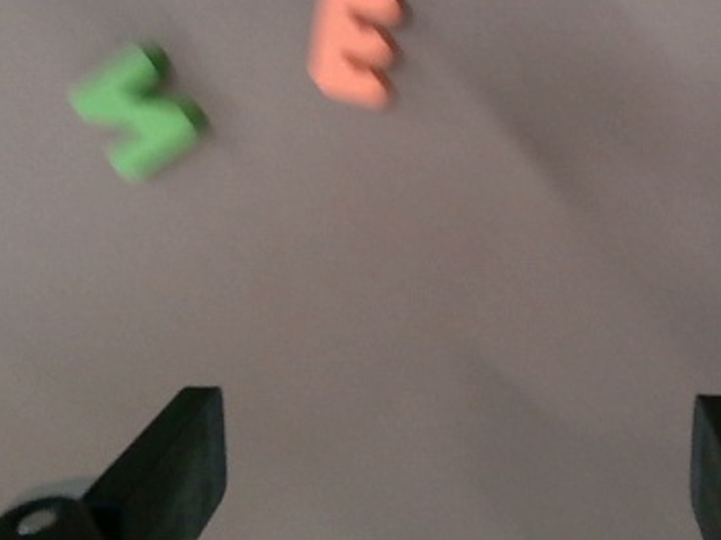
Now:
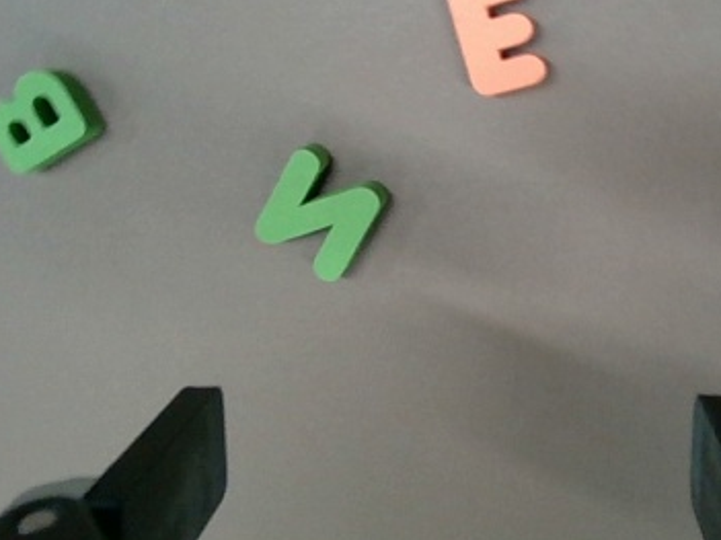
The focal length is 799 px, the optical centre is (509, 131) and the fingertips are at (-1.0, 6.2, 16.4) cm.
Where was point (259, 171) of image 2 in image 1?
[101, 42]
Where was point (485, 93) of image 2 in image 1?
[321, 88]
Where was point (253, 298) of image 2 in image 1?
[50, 153]
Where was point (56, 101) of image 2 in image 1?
out of view
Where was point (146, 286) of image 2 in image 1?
out of view
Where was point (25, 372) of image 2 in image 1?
out of view
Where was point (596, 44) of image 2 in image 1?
[445, 94]
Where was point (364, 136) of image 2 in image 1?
[205, 63]
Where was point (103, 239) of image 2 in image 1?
out of view
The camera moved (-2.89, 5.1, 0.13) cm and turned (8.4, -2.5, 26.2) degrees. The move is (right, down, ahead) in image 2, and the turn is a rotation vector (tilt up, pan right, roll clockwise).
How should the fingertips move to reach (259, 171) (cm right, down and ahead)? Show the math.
Match in image 1: (101, 42)
Lens distortion: small
Corrected for the turn = (101, 42) rotated by (-8.4, 2.5, -26.2) degrees = (168, 336)
Parallax in y = 336 − 171 = 165 px
Pixels from centre = 336 − 131 = 205 px
Depth = (focal length × move down − pixels from centre × move ahead) / parallax = (799 × 5.1 − 205 × 0.13) / 165 = (4074.9 − 26.65) / 165 = 4048.25 / 165 = 24.5 cm
Right of the camera = (x − centre x) × depth / focal length = (259 − 509) × 24.5 / 799 = -7.7 cm
Down from the camera = (y − centre y) × depth / focal length = (171 − 131) × 24.5 / 799 = 1.2 cm
From the fingertips = (right, down, depth) − fingertips = (-7.7, 1.2, 24.5) − (-1.0, 6.2, 16.4) = (-6.7, -5.0, 8.1) cm
Would the fingertips close on that exact spot? no
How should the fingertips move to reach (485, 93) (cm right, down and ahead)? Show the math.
Match in image 1: (321, 88)
Lens distortion: small
Corrected for the turn = (321, 88) rotated by (-8.4, 2.5, -26.2) degrees = (381, 281)
Parallax in y = 281 − 93 = 188 px
Pixels from centre = 281 − 131 = 150 px
Depth = (focal length × move down − pixels from centre × move ahead) / parallax = (799 × 5.1 − 150 × 0.13) / 188 = (4074.9 − 19.5) / 188 = 4055.4 / 188 = 21.6 cm
Right of the camera = (x − centre x) × depth / focal length = (485 − 509) × 21.6 / 799 = -0.6 cm
Down from the camera = (y − centre y) × depth / focal length = (93 − 131) × 21.6 / 799 = -1.0 cm
From the fingertips = (right, down, depth) − fingertips = (-0.6, -1.0, 21.6) − (-1.0, 6.2, 16.4) = (0.4, -7.2, 5.2) cm
Would the fingertips close on that exact spot? no
